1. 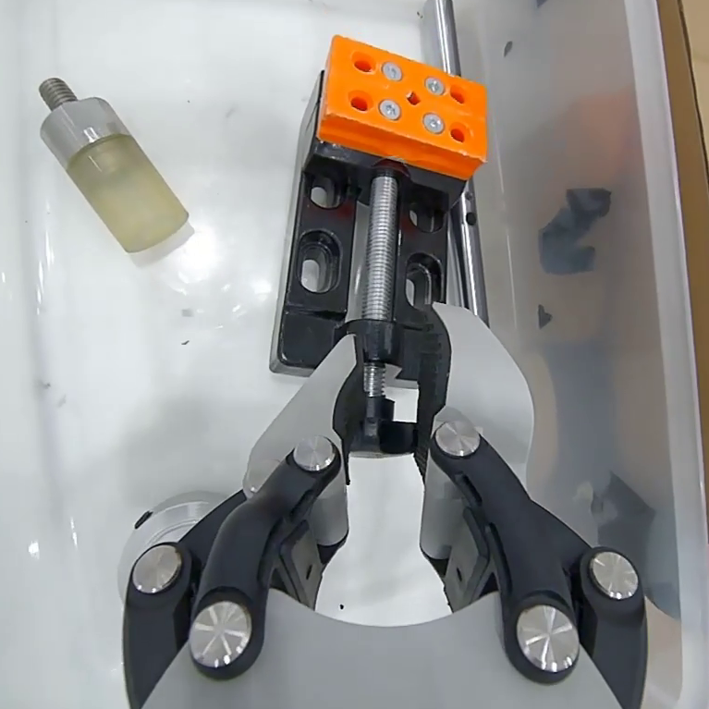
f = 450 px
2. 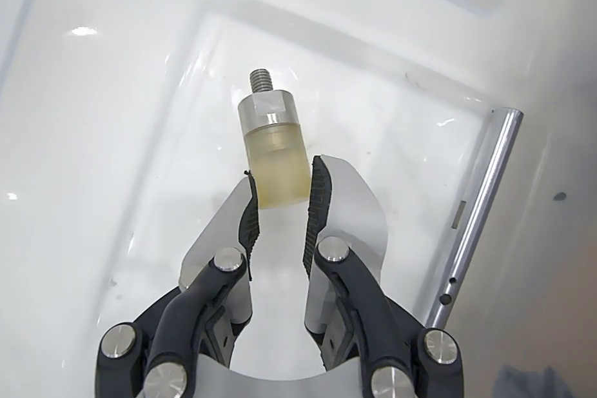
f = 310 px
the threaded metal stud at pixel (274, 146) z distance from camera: 120 mm
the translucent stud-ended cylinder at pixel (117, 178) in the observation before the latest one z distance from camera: 144 mm
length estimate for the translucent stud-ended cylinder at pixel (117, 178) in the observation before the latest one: 64 mm
